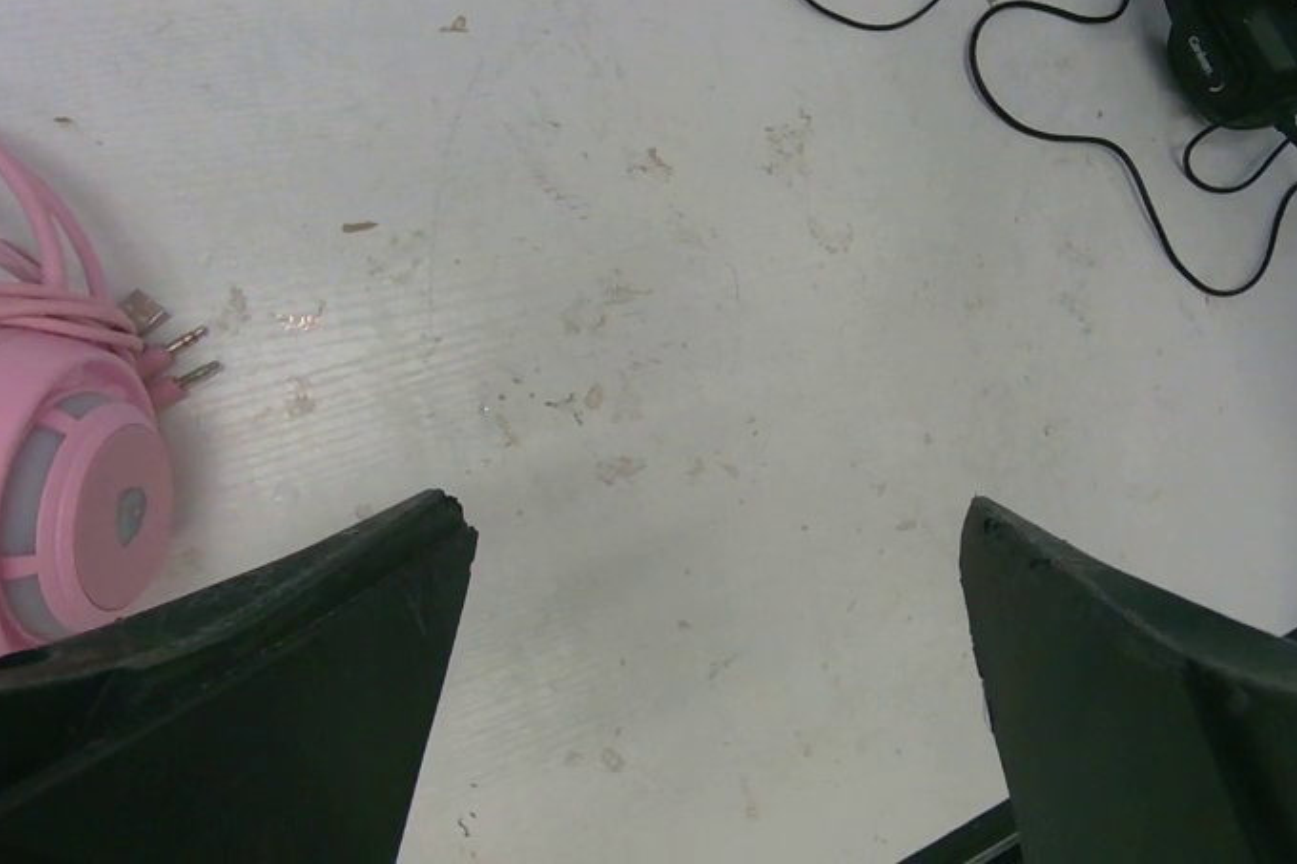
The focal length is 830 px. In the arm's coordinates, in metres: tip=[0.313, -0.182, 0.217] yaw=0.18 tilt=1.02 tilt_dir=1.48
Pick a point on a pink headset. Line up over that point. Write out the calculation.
Pink headset: at (52, 386)
Spot straight below the gripper: (525, 491)
Offset right in the image: about -0.134 m
Offset up in the image: about 0.027 m
Image right, in the arm's axes = (cos(yaw), sin(yaw)) = (cos(0.18), sin(0.18)) = (0.984, 0.179)
Image up, in the arm's axes = (-sin(yaw), cos(yaw)) = (-0.179, 0.984)
Move = offset right * image right + offset up * image up = -0.134 * (0.984, 0.179) + 0.027 * (-0.179, 0.984) = (-0.137, 0.003) m
Target = tip + move = (0.313, -0.182) + (-0.137, 0.003) = (0.176, -0.179) m
Length of the move = sqrt((-0.137)^2 + 0.003^2) = 0.137 m
Lined up before the move (within 0.02 m)? 0.137 >= 0.02, so no
